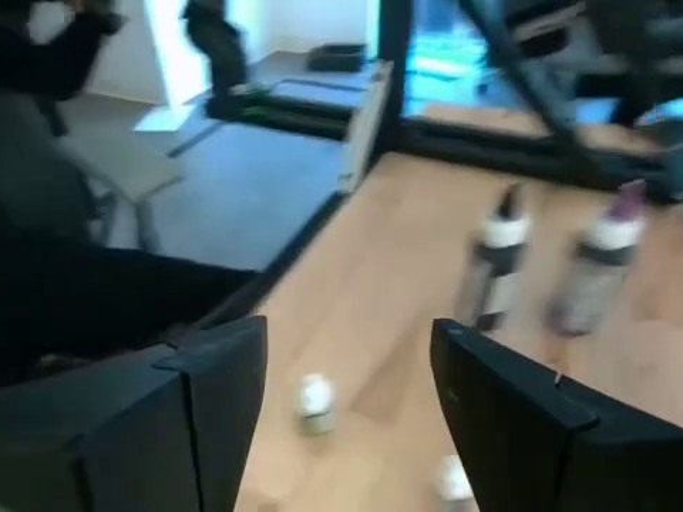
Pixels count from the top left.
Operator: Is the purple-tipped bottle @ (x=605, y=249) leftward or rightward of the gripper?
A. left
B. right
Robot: B
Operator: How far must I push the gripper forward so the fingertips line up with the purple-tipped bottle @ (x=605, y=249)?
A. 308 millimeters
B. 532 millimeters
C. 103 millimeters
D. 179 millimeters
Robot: D
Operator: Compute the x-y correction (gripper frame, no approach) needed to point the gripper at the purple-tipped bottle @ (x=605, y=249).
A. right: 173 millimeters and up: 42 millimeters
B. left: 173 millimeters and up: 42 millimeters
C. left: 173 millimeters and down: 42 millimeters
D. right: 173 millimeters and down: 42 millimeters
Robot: D
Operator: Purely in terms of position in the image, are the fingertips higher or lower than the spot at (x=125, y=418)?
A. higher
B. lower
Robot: A
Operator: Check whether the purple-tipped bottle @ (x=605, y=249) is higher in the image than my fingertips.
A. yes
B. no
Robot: A
